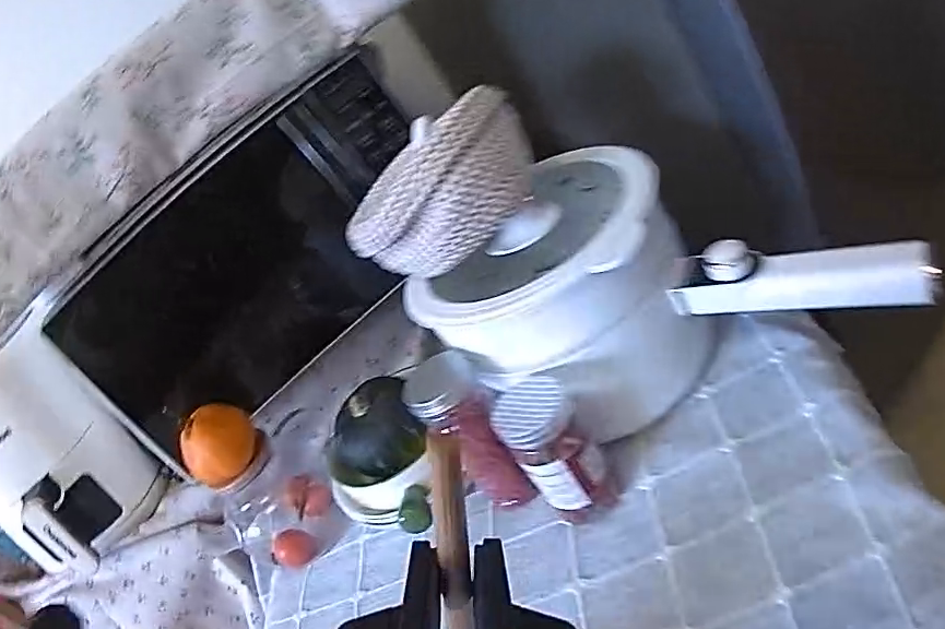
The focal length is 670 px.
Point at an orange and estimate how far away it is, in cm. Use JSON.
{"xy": [216, 442], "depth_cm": 61.9}
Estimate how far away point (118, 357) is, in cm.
64.7
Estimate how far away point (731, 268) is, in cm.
46.6
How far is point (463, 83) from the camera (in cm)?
94.2
